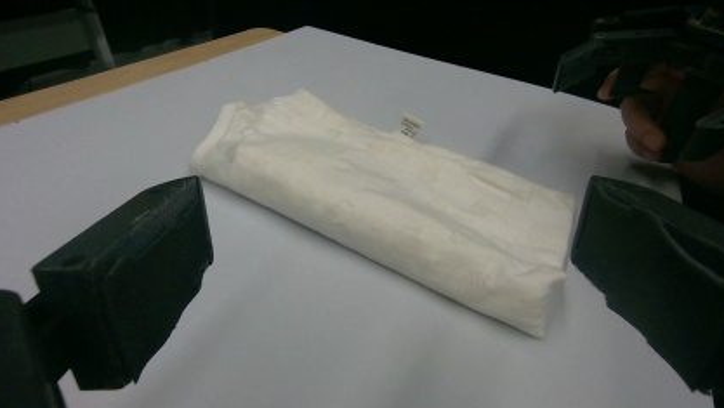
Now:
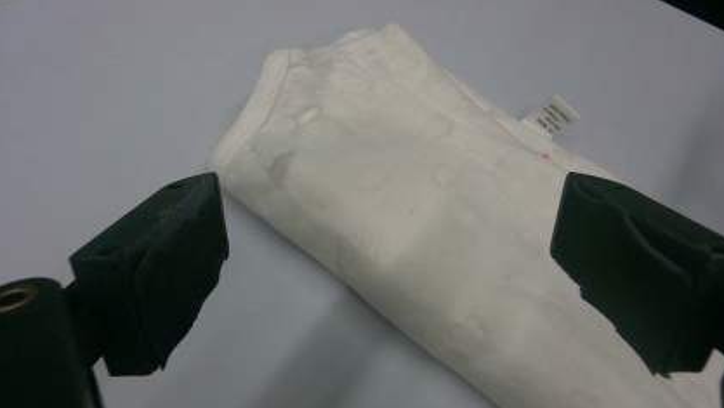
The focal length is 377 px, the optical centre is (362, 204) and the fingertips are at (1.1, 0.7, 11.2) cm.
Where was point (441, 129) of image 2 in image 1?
[334, 134]
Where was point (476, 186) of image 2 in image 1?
[354, 156]
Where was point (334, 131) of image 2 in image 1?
[265, 136]
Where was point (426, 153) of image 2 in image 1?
[323, 144]
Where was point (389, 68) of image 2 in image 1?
[301, 110]
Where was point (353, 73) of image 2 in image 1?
[278, 114]
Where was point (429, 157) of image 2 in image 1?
[326, 146]
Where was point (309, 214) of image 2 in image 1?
[250, 169]
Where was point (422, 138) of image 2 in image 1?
[322, 139]
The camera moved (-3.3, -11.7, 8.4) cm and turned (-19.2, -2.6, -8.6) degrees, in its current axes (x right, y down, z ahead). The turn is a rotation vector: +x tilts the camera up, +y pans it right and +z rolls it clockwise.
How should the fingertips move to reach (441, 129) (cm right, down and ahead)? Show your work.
Same point in image 1: (334, 134)
Lens distortion: small
With the camera's turn undone = (334, 134) rotated by (19.2, 2.6, 8.6) degrees = (371, -13)
Parallax in y = -13 - 129 = -142 px
Pixels from centre = -13 - 204 = -217 px
Depth = (focal length * move down - pixels from centre * move ahead) / parallax = (377 * (-11.7) - (-217) * 8.4) / (-142) = (-4410.9 - (-1822.8)) / (-142) = -2588.1 / (-142) = 18.2 cm
Right of the camera = (x - centre x) * depth / focal length = (441 - 362) * 18.2 / 377 = 3.8 cm
Down from the camera = (y - centre y) * depth / focal length = (129 - 204) * 18.2 / 377 = -3.6 cm
From the fingertips = (right, down, depth) - fingertips = (3.8, -3.6, 18.2) - (1.1, 0.7, 11.2) = (2.7, -4.3, 7.0) cm
Would the fingertips close on that exact spot? no
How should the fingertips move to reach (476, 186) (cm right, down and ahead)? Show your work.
Same point in image 1: (354, 156)
Lens distortion: small
With the camera's turn undone = (354, 156) rotated by (19.2, 2.6, 8.6) degrees = (390, 17)
Parallax in y = 17 - 186 = -169 px
Pixels from centre = 17 - 204 = -187 px
Depth = (focal length * move down - pixels from centre * move ahead) / parallax = (377 * (-11.7) - (-187) * 8.4) / (-169) = (-4410.9 - (-1570.8)) / (-169) = -2840.1 / (-169) = 16.8 cm
Right of the camera = (x - centre x) * depth / focal length = (476 - 362) * 16.8 / 377 = 5.1 cm
Down from the camera = (y - centre y) * depth / focal length = (186 - 204) * 16.8 / 377 = -0.8 cm
From the fingertips = (right, down, depth) - fingertips = (5.1, -0.8, 16.8) - (1.1, 0.7, 11.2) = (4.0, -1.5, 5.6) cm
Would the fingertips close on that exact spot? no
